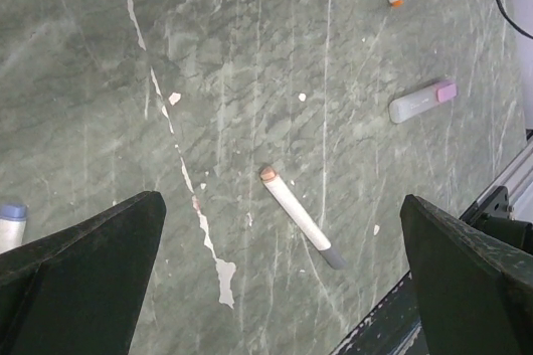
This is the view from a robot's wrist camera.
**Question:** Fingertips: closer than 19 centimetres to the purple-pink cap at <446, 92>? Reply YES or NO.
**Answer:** NO.

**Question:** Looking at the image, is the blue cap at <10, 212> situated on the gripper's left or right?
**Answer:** left

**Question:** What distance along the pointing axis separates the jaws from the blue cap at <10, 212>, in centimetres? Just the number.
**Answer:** 2.4

